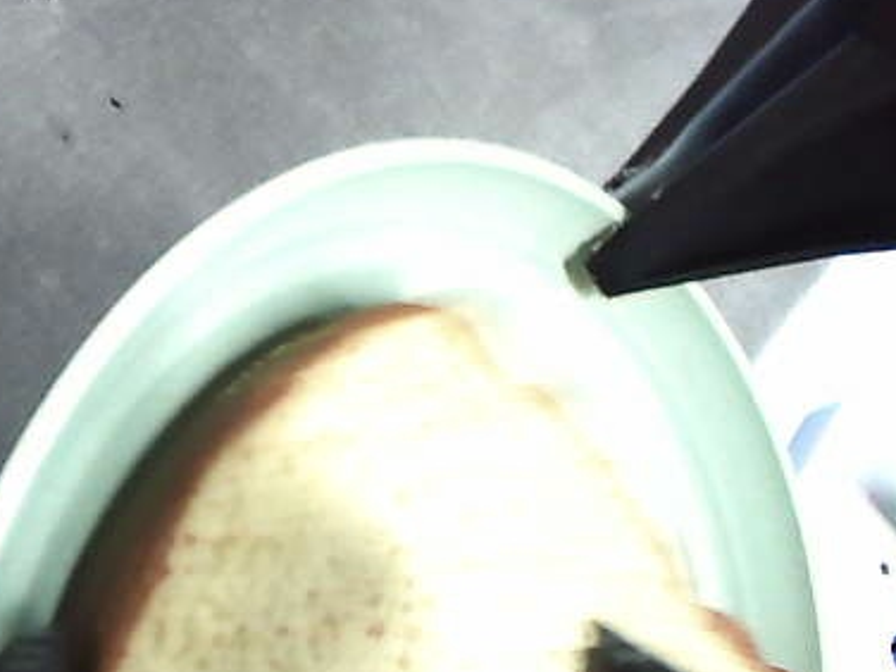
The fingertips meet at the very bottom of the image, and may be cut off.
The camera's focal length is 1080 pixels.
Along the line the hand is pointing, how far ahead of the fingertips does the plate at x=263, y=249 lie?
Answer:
2.7 centimetres.
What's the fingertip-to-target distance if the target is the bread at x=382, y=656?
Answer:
1.1 centimetres.
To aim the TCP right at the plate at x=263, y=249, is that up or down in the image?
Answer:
Up.
